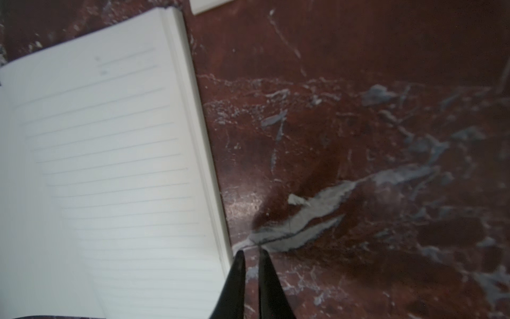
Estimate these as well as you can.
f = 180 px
How far forward of the tool tip is the notebook at pixel x=115, y=246, along the tool axis? About 32 mm, forward only.
How far do I shift left or right to line up with the notebook at pixel x=115, y=246? Best guess: 105 mm left.
